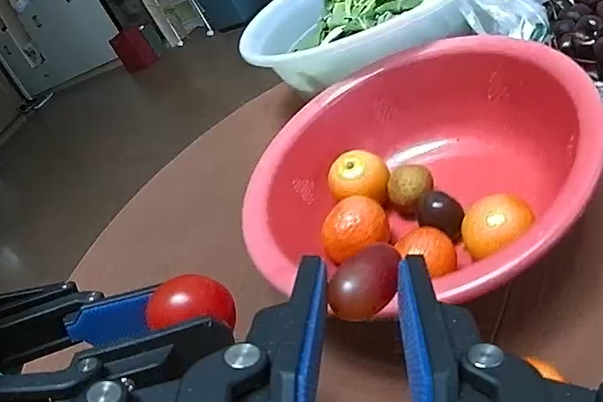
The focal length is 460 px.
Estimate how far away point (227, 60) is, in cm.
221.0
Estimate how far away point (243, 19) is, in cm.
249.6
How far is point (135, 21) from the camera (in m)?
2.961
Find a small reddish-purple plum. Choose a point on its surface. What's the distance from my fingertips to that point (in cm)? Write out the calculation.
Where the fingertips would meet: at (364, 278), depth ≈ 12.9 cm
Small reddish-purple plum: at (363, 282), depth ≈ 12.3 cm
Ahead = object depth − fingertip depth = 12.3 − 12.9 = -0.6 cm
Right of the fingertips ≈ 0.0 cm
Down from the fingertips ≈ -0.1 cm
Straight-line distance = √(ahead² + right² + down²) = √((-0.6)² + 0.0² + (-0.1)²) = 0.6 cm
